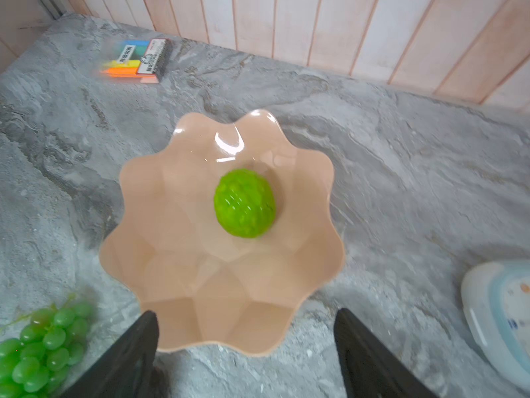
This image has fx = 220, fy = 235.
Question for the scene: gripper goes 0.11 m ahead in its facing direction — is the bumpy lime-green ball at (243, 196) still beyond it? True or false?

True.

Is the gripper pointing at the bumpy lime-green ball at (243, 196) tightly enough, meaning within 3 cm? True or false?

True.

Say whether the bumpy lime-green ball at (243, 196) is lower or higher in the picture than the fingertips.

Higher.

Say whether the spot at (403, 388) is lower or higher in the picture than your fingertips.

Lower.

